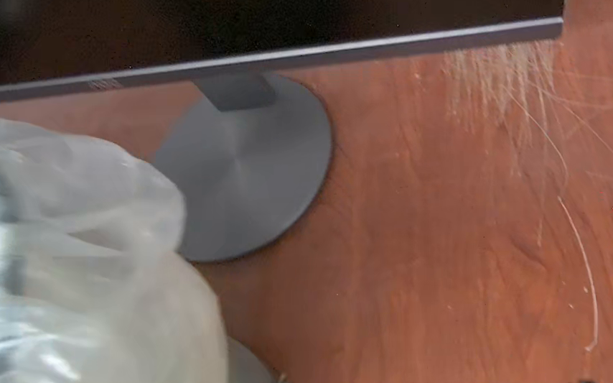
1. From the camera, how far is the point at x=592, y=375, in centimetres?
31.4 cm
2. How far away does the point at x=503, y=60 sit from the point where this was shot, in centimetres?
45.2 cm
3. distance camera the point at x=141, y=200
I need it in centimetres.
23.1 cm
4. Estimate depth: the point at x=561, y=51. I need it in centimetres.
43.1 cm
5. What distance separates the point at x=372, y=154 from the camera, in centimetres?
46.3 cm
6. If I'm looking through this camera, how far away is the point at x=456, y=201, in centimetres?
40.9 cm
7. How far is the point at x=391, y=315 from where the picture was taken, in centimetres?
39.1 cm
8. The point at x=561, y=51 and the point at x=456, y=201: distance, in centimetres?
18.7 cm
